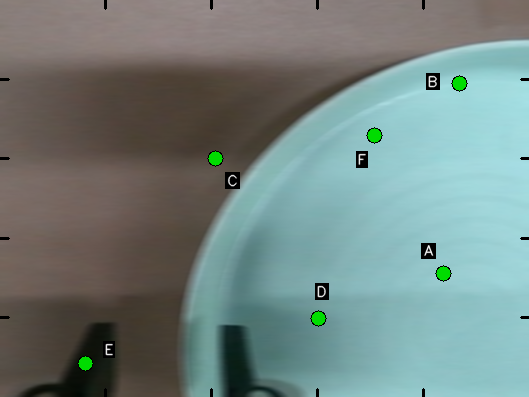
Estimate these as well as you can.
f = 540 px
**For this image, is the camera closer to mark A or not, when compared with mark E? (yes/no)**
no

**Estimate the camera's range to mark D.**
~186 mm

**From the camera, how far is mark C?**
~170 mm

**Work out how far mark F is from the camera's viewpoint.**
~168 mm

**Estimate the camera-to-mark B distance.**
~166 mm

